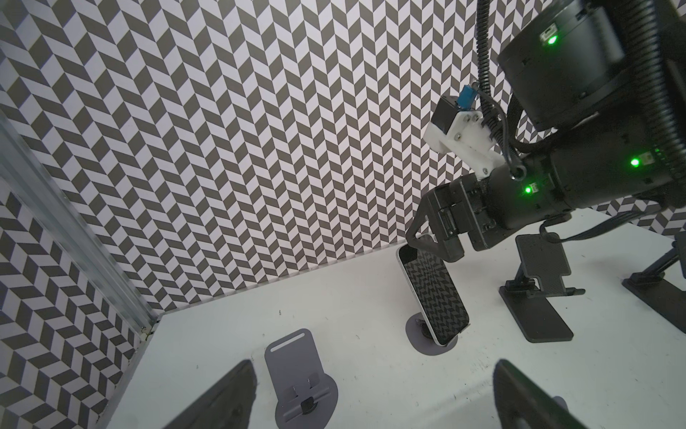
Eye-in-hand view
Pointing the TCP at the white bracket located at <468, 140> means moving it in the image up.
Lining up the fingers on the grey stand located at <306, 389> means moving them 7.6 centimetres to the left and 22.7 centimetres down.
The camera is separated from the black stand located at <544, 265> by 36.8 centimetres.
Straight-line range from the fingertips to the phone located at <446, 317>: 29.0 centimetres.
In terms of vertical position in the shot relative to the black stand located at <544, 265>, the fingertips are further down.
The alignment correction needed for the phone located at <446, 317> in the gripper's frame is 12.0 centimetres to the right and 17.7 centimetres down.
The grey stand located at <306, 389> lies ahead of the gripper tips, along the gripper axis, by 12.9 centimetres.
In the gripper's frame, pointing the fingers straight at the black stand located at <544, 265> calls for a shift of 27.4 centimetres to the right and 12.3 centimetres down.
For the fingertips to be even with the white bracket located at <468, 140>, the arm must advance 18.3 centimetres.
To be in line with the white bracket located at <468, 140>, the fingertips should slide 10.1 centimetres to the right.
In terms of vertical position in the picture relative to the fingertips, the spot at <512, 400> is further down.
